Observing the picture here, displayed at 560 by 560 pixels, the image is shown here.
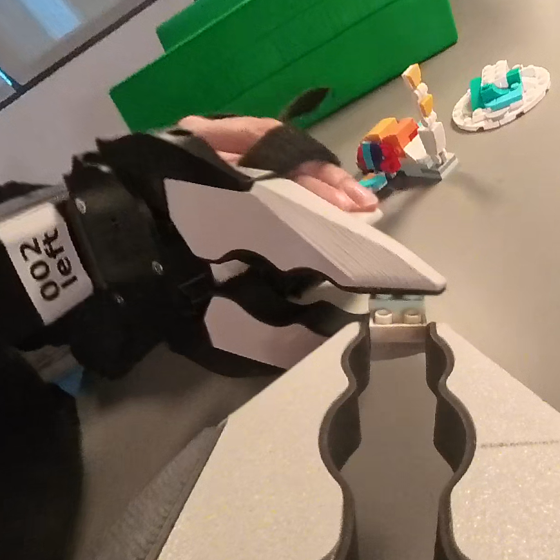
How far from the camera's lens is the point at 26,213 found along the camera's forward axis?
226mm

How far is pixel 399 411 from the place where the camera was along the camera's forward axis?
199 millimetres

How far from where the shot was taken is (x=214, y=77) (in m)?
0.459

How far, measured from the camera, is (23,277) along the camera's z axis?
0.220 meters

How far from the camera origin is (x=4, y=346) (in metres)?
0.210

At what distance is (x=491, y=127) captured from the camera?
32.0cm

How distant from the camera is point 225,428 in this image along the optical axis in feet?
0.317

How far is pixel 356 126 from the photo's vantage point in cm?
44.1

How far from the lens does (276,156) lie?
0.196 m
